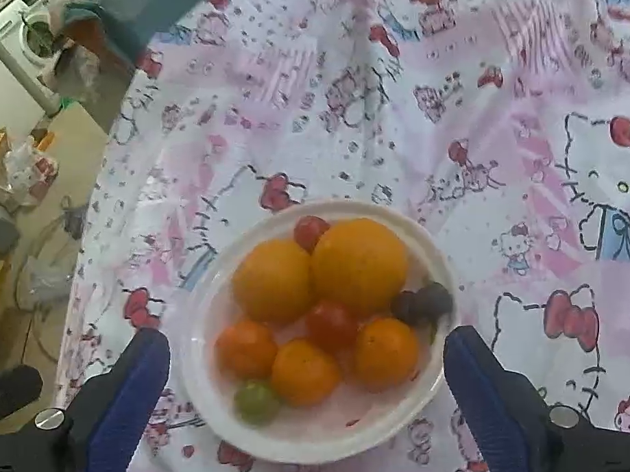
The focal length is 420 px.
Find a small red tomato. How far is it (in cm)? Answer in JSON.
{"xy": [332, 327], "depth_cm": 25.2}
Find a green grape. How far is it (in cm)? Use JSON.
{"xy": [256, 401], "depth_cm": 25.0}
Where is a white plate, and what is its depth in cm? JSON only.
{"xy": [355, 419], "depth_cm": 24.0}
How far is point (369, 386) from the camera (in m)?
0.244
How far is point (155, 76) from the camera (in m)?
0.497
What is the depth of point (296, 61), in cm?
48.3
